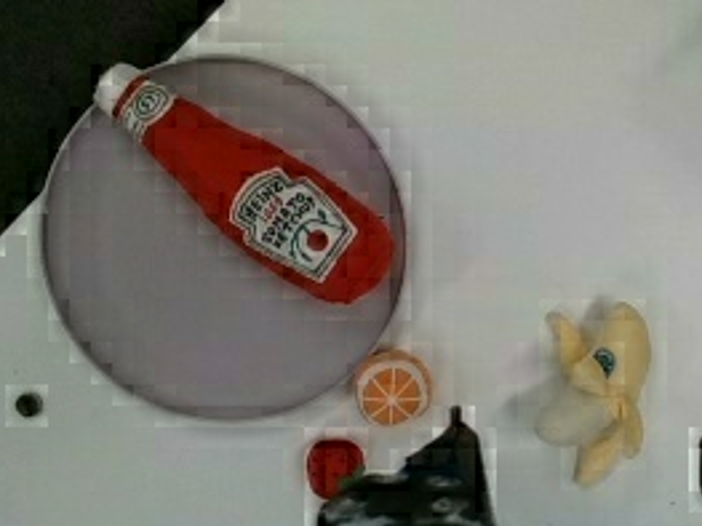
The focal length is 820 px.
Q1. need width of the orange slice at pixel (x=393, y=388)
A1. Just about 50 millimeters.

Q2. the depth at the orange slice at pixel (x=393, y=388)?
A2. It's about 544 millimeters away.

